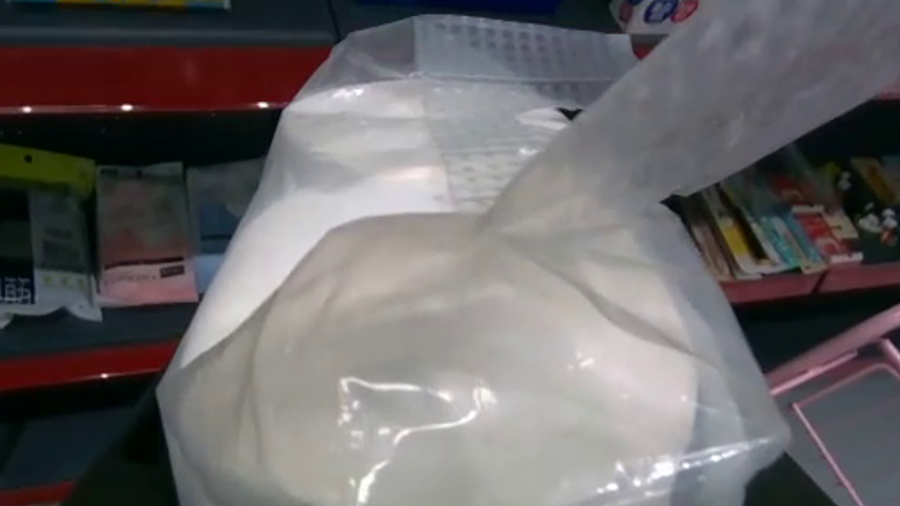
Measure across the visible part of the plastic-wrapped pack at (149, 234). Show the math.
True size ≈ 11.2 cm
Opposite edges: (99, 237), (192, 232)
Size in the image = √((192 − 99)² + (237 − 232)²) = 93 px
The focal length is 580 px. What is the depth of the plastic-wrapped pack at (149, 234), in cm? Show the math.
Depth = focal length × true size ÷ size in the image = 580 × 11.2 ÷ 93 = 69.8 cm
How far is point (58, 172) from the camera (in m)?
0.744
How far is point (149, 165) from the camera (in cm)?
79.9
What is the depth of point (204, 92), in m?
0.363
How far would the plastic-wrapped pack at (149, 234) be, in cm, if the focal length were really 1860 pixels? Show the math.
Depth = focal length × true size ÷ size in the image = 1860 × 11.2 ÷ 93 = 224.0 cm
